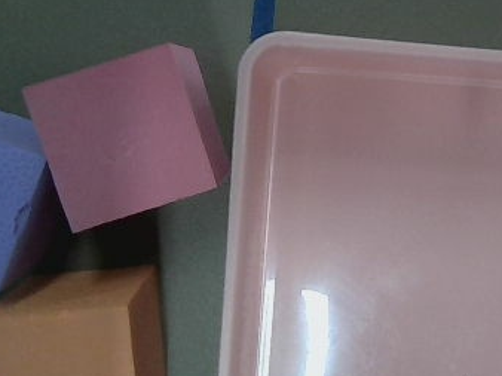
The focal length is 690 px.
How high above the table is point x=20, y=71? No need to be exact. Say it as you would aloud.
Zero inches
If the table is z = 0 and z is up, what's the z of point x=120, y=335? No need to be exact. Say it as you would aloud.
Two inches
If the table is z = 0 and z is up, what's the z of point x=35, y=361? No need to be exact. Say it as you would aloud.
Two inches
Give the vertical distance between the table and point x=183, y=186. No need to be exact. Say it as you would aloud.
Two inches
